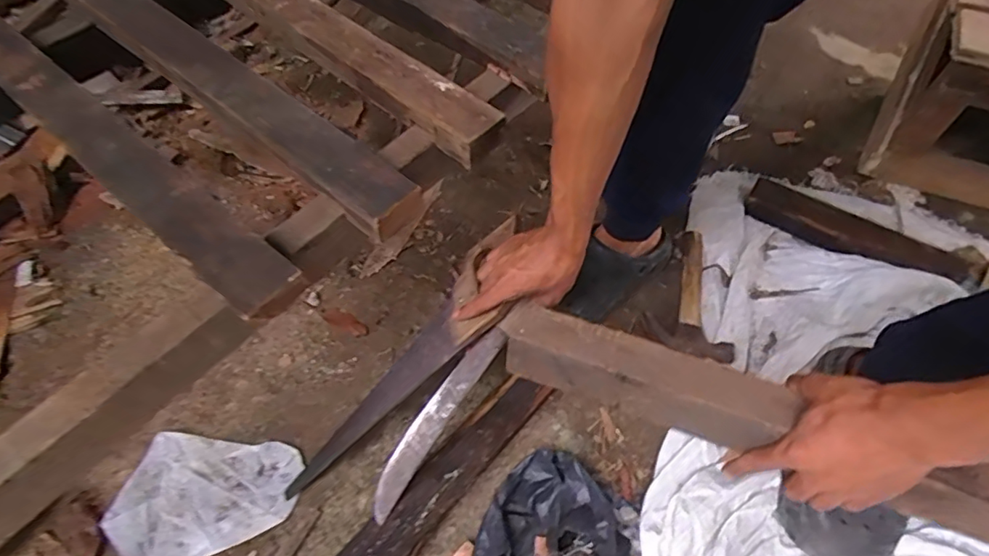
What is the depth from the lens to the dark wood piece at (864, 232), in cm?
83.2
